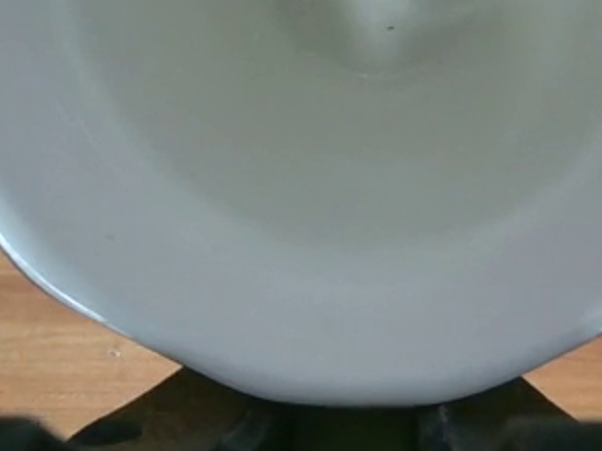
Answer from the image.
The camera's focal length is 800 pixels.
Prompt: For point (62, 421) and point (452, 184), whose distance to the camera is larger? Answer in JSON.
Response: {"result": "point (62, 421)"}

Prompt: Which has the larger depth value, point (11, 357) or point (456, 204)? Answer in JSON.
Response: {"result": "point (11, 357)"}

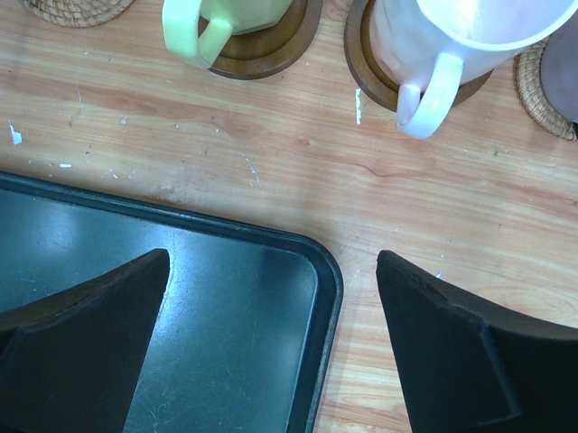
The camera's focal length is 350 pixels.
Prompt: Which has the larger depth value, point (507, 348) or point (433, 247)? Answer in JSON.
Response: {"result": "point (433, 247)"}

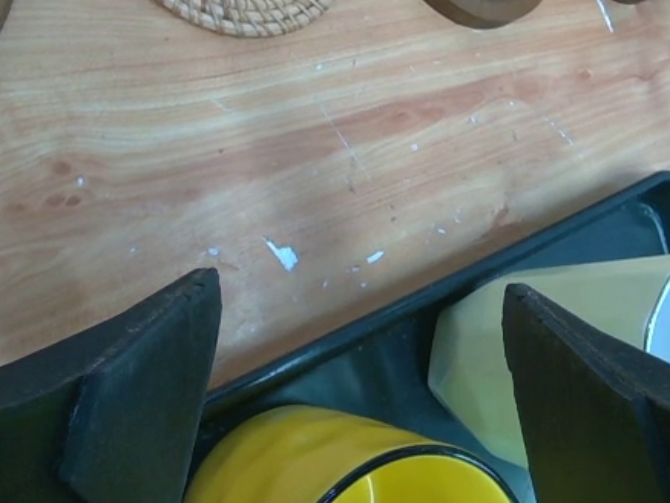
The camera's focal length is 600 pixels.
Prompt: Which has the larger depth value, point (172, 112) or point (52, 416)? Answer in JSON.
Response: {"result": "point (172, 112)"}

